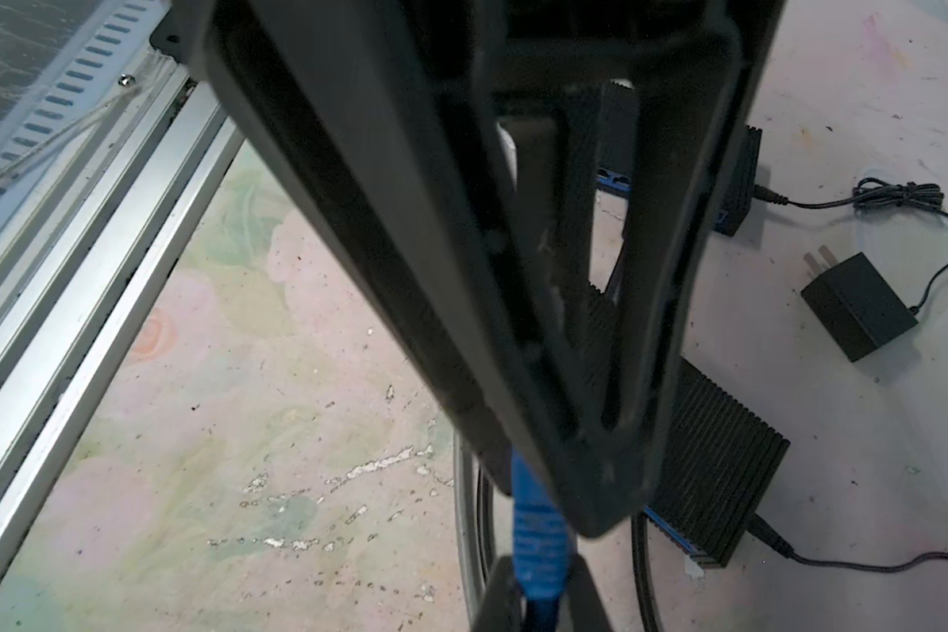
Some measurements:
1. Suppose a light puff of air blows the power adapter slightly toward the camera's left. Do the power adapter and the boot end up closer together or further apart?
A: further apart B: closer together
B
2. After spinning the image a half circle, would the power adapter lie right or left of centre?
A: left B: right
A
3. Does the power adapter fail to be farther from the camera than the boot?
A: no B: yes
A
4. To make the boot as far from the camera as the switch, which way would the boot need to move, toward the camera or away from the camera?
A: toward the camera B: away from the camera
B
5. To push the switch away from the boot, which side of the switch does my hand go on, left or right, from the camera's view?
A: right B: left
B
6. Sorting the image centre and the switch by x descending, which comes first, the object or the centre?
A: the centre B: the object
B
